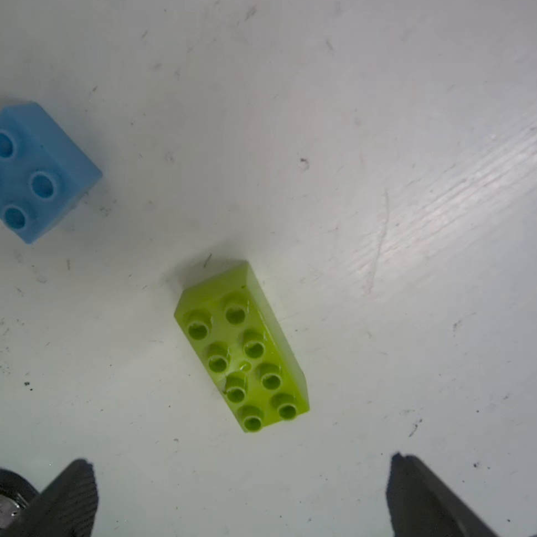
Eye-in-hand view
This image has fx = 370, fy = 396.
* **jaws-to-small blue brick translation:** 7.3 cm left / 5.9 cm up / 6.1 cm forward
